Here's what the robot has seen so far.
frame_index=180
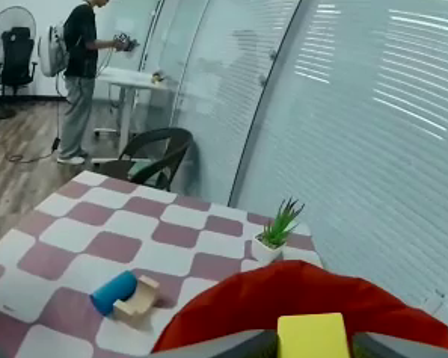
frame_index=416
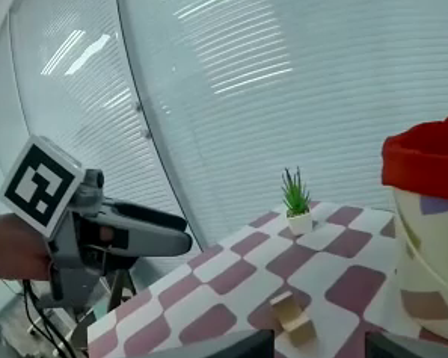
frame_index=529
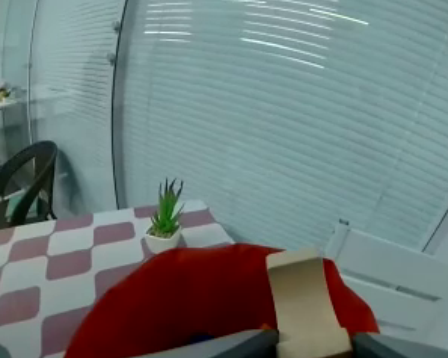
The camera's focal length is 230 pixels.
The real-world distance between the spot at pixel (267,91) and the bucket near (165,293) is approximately 51 cm.
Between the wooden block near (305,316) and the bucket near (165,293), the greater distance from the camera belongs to the bucket.
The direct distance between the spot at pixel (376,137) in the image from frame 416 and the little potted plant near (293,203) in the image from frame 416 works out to 36 cm.
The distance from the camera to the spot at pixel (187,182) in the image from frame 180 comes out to 161 cm.
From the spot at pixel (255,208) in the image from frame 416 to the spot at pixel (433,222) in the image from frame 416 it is 73 cm.
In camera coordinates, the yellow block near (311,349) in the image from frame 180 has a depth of 8 cm.
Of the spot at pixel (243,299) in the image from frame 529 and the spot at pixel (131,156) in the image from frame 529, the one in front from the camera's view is the spot at pixel (243,299) in the image from frame 529.
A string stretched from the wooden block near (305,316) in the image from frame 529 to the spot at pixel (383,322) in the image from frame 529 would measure 59 cm.
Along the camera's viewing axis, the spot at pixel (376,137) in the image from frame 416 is 56 cm out.
